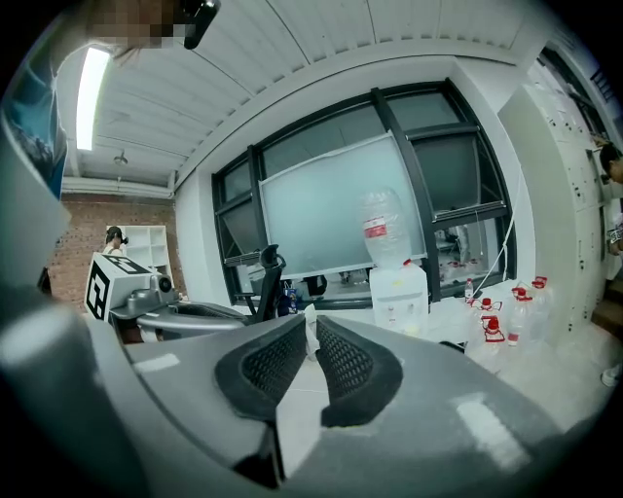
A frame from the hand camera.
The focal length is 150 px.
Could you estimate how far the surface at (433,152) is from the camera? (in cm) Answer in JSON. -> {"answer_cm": 98.3}
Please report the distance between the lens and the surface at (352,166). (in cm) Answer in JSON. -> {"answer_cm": 128.2}
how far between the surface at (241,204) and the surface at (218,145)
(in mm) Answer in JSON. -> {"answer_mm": 905}
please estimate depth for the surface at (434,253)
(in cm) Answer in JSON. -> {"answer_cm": 100.7}
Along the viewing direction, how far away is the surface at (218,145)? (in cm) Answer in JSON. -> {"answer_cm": 156.4}
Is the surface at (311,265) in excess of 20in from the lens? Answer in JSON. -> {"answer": true}
